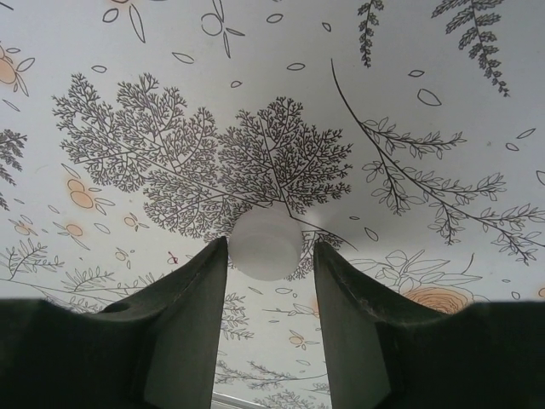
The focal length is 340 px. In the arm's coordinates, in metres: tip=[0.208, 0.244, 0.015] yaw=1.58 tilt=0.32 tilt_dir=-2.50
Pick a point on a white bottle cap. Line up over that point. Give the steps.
White bottle cap: pixel (266, 242)
Spot straight below the gripper: (270, 246)
Offset right in the picture ≈ 0.000 m
Offset up in the picture ≈ 0.009 m
Picture right, in the arm's axes = (cos(yaw), sin(yaw)) = (cos(1.58), sin(1.58)) = (-0.009, 1.000)
Picture up, in the arm's axes = (-sin(yaw), cos(yaw)) = (-1.000, -0.009)
Move = offset right × picture right + offset up × picture up = 0.000 × (-0.009, 1.000) + 0.009 × (-1.000, -0.009) = (-0.009, 0.000) m
Goal = tip + move = (0.208, 0.244) + (-0.009, 0.000) = (0.199, 0.244) m
Distance to move = √((-0.009)² + 0.000²) = 0.009 m
Lined up to begin with (within 0.02 m)? 0.009 < 0.02, so yes
